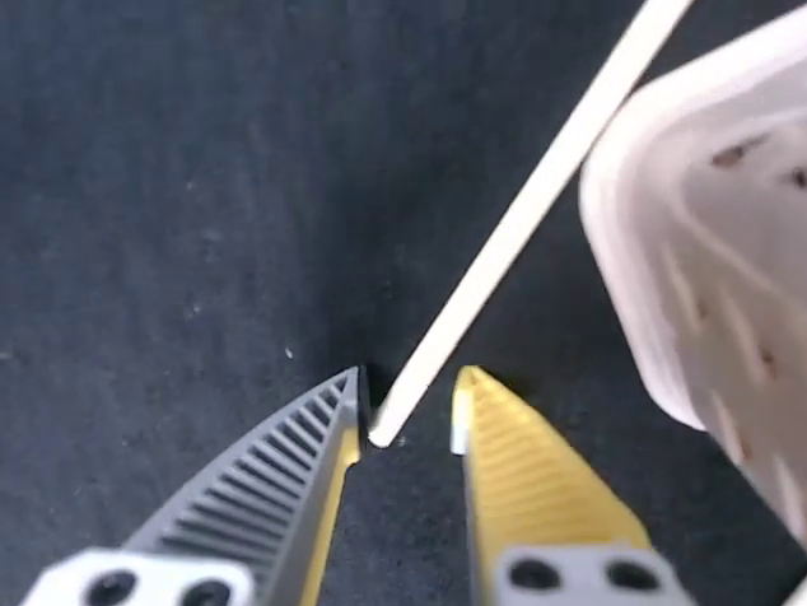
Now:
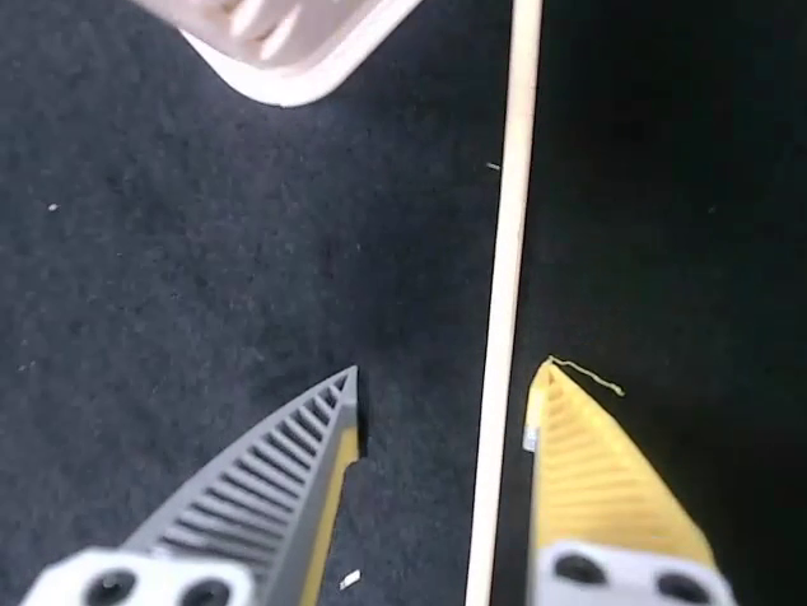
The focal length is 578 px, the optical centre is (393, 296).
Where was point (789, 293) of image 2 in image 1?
out of view
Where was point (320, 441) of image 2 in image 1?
on the gripper
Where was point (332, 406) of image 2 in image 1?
on the gripper
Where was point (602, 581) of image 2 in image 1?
on the gripper
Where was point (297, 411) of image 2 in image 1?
on the gripper
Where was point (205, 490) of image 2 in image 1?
on the gripper
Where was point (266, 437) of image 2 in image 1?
on the gripper
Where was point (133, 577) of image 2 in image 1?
on the gripper
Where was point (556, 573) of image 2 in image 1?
on the gripper
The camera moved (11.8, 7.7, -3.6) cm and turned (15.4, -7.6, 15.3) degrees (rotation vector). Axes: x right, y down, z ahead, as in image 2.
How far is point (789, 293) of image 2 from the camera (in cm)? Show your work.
In image 1: out of view, so can't triangulate
Depth ≈ 13.2 cm
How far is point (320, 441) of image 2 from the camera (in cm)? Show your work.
In image 1: it moves with the camera, so can't triangulate
Depth ≈ 10.5 cm
